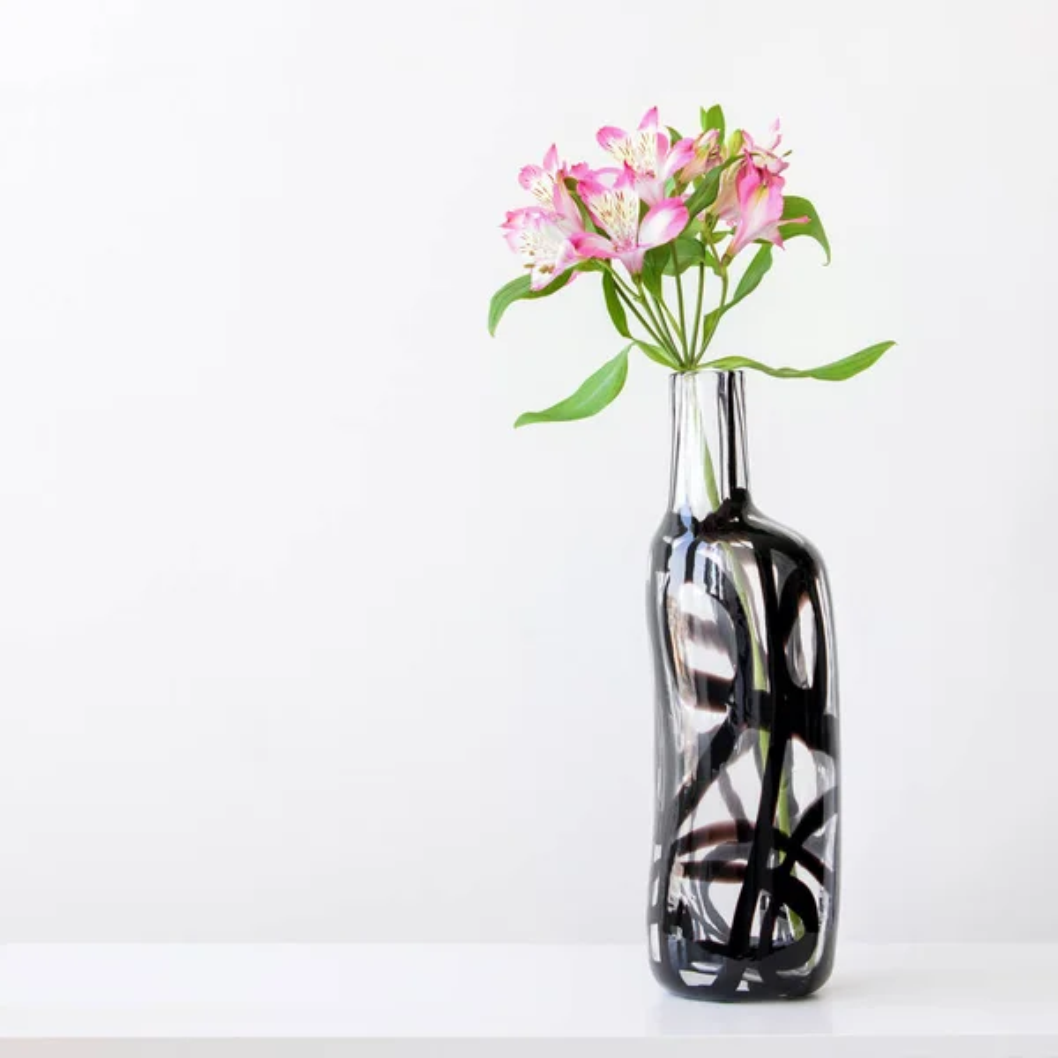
the bouquet of flowers breadth: 15.3 cm
bigger in real life the black painted glass vase @ column 737, row 725 or the vase neck: the black painted glass vase
the pink alstreomeria flower @ column 755, row 194 grasp width: 4.1 cm
